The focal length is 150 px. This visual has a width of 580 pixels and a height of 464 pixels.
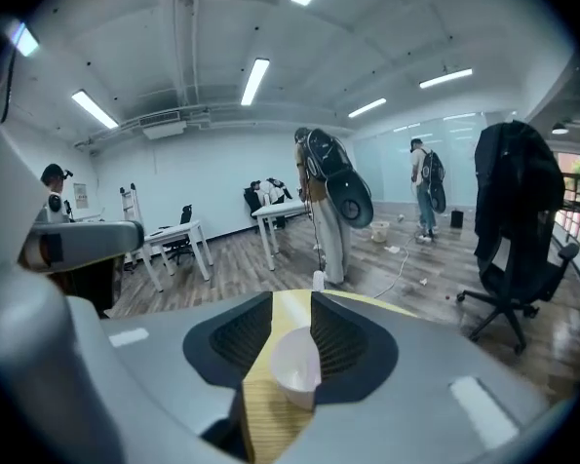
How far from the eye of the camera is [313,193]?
1.120 meters

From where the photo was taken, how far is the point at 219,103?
6.997 ft

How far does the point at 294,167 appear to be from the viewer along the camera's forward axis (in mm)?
4041

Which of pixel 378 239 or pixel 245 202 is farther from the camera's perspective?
pixel 245 202

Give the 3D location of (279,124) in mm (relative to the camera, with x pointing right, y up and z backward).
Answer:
(-282, 2712, -3174)

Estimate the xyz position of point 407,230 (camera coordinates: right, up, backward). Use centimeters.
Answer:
(193.1, 0.0, -202.7)

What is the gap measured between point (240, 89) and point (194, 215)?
126.06 inches

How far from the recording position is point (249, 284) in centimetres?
158.5

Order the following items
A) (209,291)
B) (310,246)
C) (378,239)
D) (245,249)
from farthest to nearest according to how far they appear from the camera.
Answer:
(245,249) > (310,246) > (378,239) > (209,291)

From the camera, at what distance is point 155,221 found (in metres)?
2.858

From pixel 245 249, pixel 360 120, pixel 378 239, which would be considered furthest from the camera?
pixel 360 120

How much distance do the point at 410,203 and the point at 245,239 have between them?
459.1 centimetres

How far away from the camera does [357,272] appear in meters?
1.432

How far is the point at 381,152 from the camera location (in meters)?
3.748

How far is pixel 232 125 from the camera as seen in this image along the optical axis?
2783 millimetres

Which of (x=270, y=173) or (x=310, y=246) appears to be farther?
(x=270, y=173)

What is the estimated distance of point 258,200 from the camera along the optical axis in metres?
3.689

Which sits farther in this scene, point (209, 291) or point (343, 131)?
point (343, 131)

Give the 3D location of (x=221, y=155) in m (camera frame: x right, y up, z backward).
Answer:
(-1.723, 1.899, -3.227)

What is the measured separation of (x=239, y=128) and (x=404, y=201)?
5074 millimetres

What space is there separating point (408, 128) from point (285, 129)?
3.524m

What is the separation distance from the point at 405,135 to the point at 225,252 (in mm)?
5340

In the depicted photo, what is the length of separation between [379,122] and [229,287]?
554.4cm
